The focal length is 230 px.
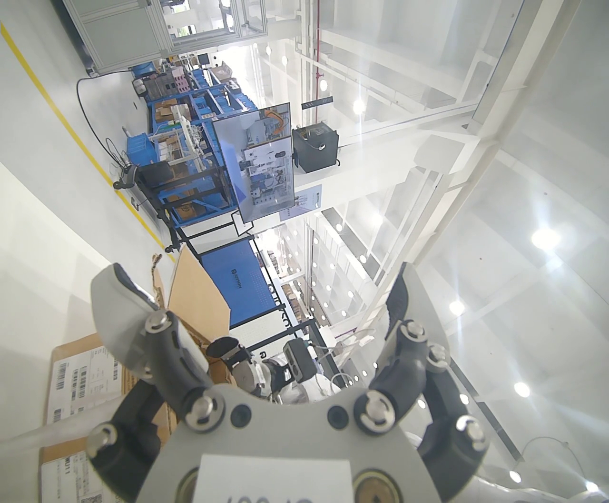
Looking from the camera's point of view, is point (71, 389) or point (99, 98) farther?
point (99, 98)

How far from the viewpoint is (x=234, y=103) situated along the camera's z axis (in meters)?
4.421

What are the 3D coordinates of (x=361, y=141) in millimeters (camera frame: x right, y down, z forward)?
(1245, -2009, 3948)

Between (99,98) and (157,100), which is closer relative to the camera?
(99,98)

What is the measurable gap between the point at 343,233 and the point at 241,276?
12.405ft

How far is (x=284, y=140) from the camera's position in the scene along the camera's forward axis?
2.604m

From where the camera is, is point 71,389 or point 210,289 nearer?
point 71,389

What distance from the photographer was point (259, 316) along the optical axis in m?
3.303

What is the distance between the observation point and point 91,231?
4.822 feet

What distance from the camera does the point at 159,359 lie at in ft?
0.199

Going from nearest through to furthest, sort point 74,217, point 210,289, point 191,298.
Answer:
point 191,298
point 210,289
point 74,217

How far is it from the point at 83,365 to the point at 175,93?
5.904 metres

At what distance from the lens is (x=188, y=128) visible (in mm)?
2803

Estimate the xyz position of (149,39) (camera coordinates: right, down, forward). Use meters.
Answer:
(-1.324, -2.019, 1.951)

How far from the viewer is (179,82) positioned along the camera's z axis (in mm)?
4374

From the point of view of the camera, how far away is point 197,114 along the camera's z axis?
4.109m

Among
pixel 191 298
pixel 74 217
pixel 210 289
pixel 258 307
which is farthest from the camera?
pixel 258 307

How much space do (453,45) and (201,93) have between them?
14.668 feet

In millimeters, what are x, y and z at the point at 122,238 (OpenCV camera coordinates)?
(-1399, -141, 1851)

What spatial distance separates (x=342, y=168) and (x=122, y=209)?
3145 millimetres

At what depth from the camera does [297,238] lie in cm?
662.1

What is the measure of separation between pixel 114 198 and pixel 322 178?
111.11 inches

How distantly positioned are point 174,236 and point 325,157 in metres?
2.576
